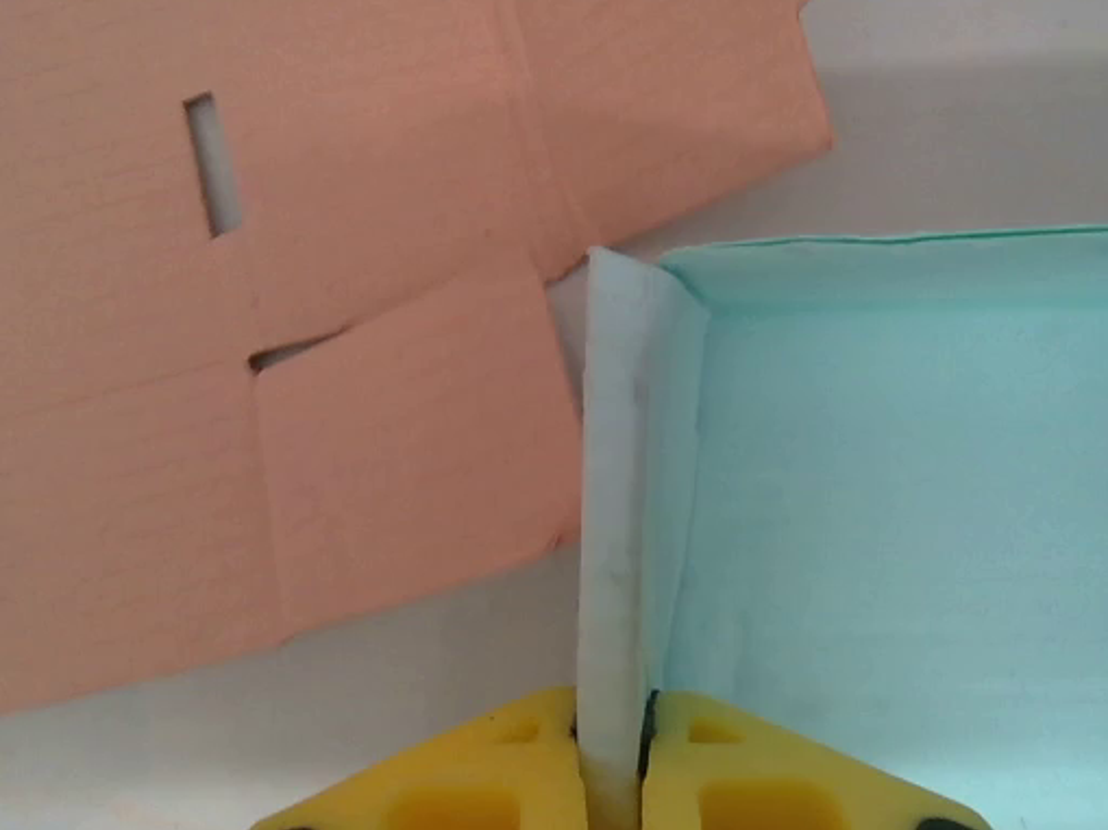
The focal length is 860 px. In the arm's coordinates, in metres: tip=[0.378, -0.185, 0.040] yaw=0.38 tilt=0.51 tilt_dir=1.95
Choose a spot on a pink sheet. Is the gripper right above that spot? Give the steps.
Pink sheet: pixel (238, 312)
Where the gripper would land: (622, 690)
Offset right in the image ≈ -0.052 m
Offset up in the image ≈ 0.052 m
Image right, in the arm's axes = (cos(yaw), sin(yaw)) = (cos(0.38), sin(0.38)) = (0.929, 0.371)
Image up, in the arm's axes = (-sin(yaw), cos(yaw)) = (-0.371, 0.929)
Move = offset right × image right + offset up × image up = -0.052 × (0.929, 0.371) + 0.052 × (-0.371, 0.929) = (-0.068, 0.029) m
New position = tip + move = (0.378, -0.185) + (-0.068, 0.029) = (0.310, -0.156) m
Length of the move = √((-0.068)² + 0.029²) = 0.074 m
Lined up (within 0.02 m)? 0.074 ≥ 0.02, so no
